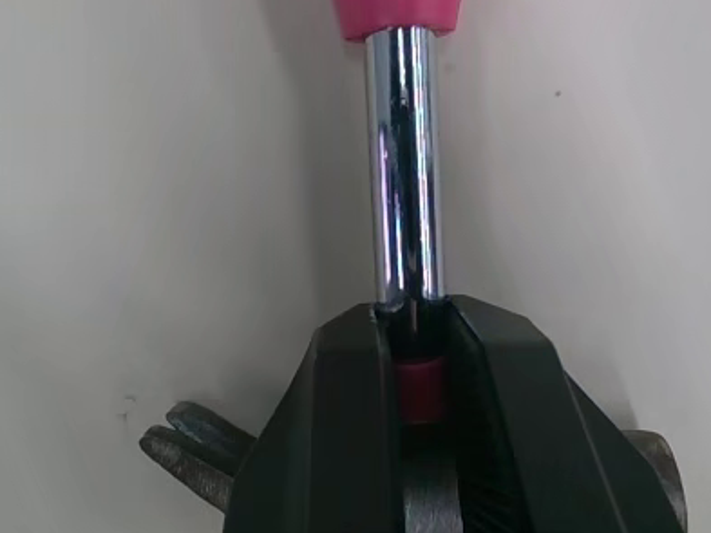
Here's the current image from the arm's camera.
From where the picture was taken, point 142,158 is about 10 centimetres away.
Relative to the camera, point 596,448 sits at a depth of 6 centimetres.
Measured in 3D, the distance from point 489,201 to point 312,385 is 4 centimetres.
